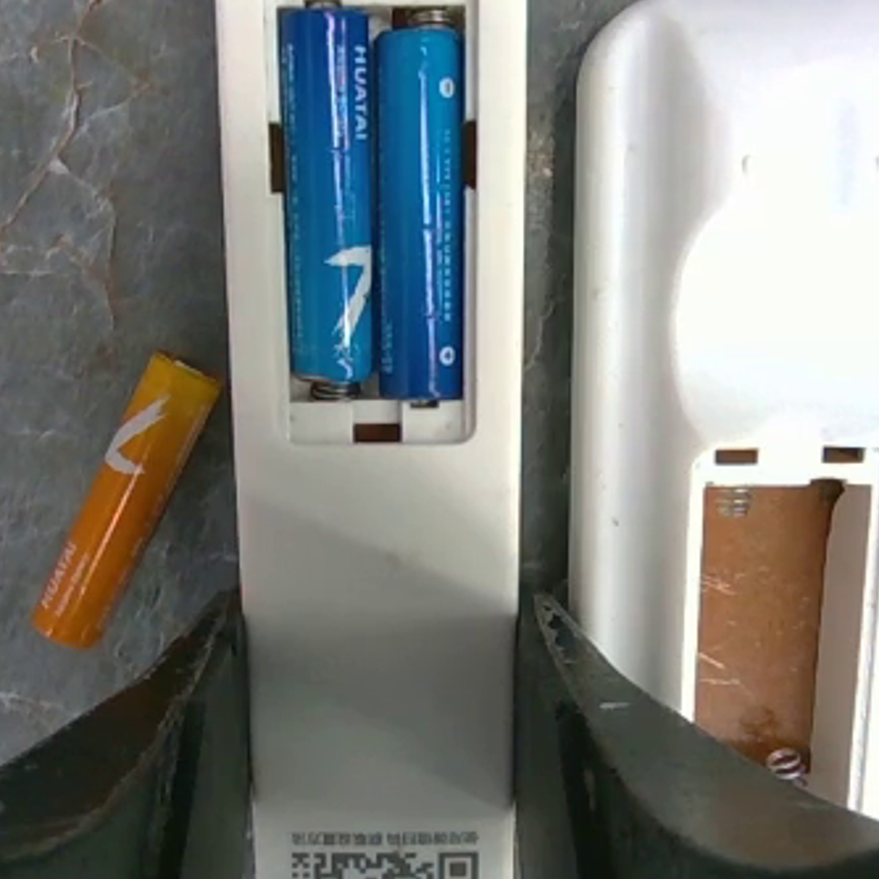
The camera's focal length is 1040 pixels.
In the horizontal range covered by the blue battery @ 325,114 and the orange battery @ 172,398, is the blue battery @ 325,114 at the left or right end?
right
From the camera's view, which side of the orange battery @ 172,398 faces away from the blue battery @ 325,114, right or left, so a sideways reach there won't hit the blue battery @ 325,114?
left
